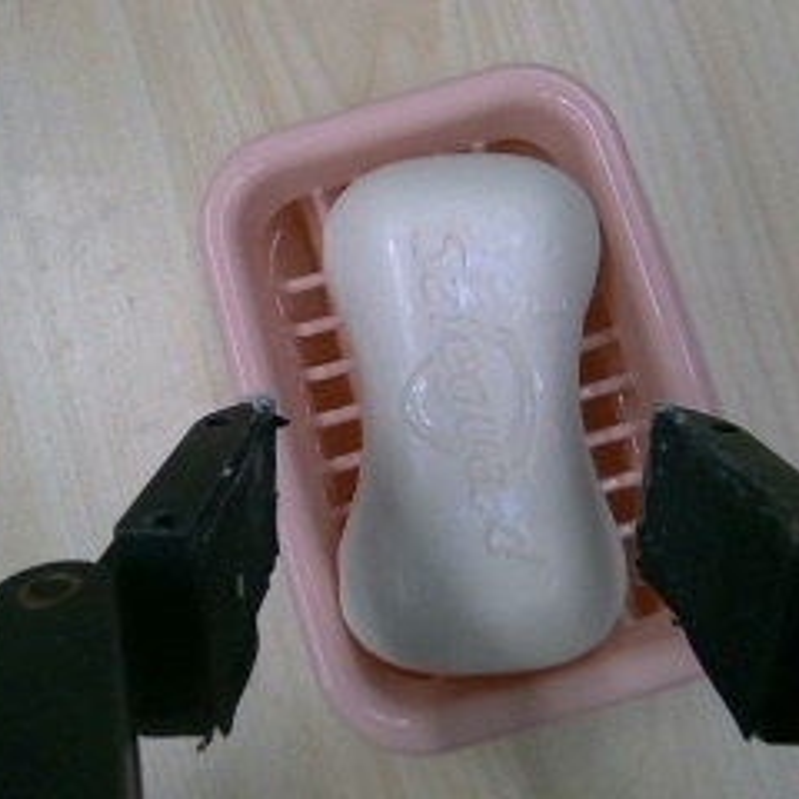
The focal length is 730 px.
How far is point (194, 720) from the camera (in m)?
0.072
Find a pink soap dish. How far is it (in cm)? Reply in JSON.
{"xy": [251, 214], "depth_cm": 14.1}
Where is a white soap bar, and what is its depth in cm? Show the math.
Position in the image: (481, 414)
Endpoints: (462, 154), (486, 673)
Size in pixels = sqrt((486 - 462)^2 + (673 - 154)^2) = 520 px
Physical size ≈ 9.1 cm
Depth = focal length * physical size / size in pixels = 730 * 9.1 / 520 = 12.8 cm
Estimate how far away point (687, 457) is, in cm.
8.8
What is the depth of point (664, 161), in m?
0.170
